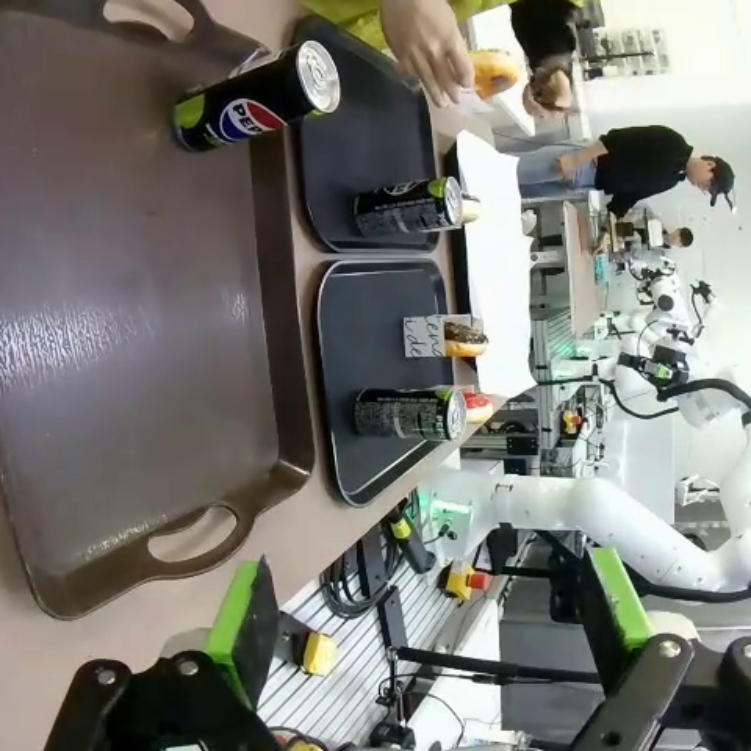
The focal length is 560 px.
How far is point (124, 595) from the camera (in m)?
0.322
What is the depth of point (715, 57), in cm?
335.1
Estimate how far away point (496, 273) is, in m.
0.952
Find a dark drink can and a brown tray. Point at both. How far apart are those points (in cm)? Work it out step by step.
Dark drink can: pixel (427, 413), depth: about 59.6 cm
Brown tray: pixel (135, 344), depth: about 33.4 cm
Difference across the image: about 19.6 cm
Depth difference = 59.6 - 33.4 = 26.2 cm
Straight-line distance = sqrt(difference across the image^2 + depth difference^2) = sqrt(19.6^2 + 26.2^2) = 32.7 cm
